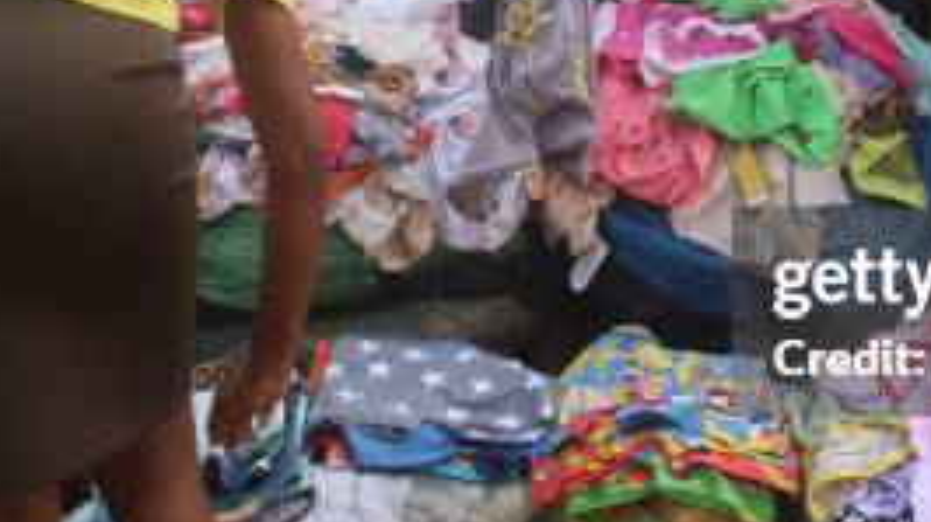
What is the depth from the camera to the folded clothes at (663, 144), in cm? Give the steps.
Opposite edges: (634, 69), (634, 199)
Physical span across the view ~ 27.8 cm
Span in the image = 199 - 69 = 130 px
Focal length ~ 1520 px
Depth = focal length * physical span / span in the image = 1520 * 27.8 / 130 = 325.0 cm
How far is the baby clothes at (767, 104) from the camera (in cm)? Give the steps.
Opposite edges: (671, 81), (845, 130)
Physical span across the view ~ 38.4 cm
Span in the image = sqrt((845 - 671)**2 + (130 - 81)**2) = 181 px
Depth = focal length * physical span / span in the image = 1520 * 38.4 / 181 = 322.5 cm
